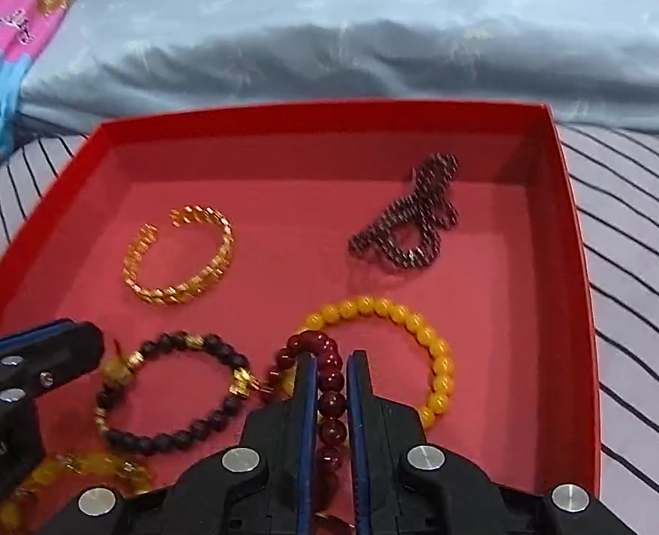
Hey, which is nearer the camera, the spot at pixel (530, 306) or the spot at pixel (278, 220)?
the spot at pixel (530, 306)

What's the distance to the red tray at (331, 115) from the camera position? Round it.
21 centimetres

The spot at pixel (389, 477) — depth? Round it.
7 centimetres

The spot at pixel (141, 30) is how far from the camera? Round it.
37 centimetres

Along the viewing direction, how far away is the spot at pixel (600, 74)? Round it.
26 centimetres

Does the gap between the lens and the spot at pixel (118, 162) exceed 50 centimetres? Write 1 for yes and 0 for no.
0

